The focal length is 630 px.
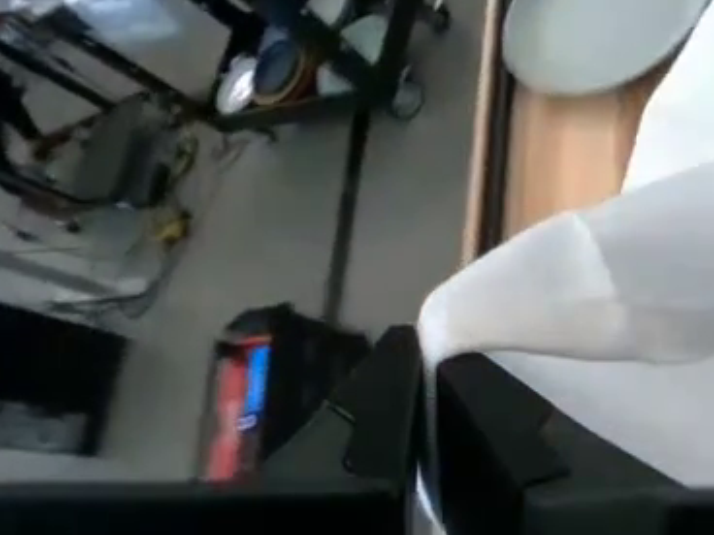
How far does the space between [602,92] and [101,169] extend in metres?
2.667

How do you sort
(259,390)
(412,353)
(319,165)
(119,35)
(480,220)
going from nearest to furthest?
1. (412,353)
2. (480,220)
3. (259,390)
4. (119,35)
5. (319,165)

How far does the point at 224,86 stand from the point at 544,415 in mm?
2234

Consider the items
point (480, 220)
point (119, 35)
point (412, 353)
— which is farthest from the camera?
point (119, 35)

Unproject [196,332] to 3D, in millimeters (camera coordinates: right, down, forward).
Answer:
(-565, 228, 2235)

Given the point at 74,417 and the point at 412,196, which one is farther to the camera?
the point at 74,417

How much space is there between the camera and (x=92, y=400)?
2385mm

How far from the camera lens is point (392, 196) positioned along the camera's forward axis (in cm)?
181.5

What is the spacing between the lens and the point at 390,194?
1.821 meters

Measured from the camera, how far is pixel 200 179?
8.289ft

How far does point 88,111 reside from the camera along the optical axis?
10.291 ft

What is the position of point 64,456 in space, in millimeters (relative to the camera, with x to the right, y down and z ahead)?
(-1076, 696, 2341)

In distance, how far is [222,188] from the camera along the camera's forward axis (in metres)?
2.411

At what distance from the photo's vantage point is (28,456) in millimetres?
2487

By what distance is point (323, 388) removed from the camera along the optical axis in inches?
57.39

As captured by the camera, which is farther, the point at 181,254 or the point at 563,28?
the point at 181,254

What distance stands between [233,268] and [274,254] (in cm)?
21.1

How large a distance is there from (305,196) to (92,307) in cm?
116.3

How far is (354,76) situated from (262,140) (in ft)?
2.550

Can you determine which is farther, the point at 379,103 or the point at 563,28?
the point at 379,103

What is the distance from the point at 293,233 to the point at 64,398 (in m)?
1.071

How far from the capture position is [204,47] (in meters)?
2.452

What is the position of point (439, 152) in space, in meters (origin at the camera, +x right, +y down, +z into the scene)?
(0.230, -0.324, 1.744)
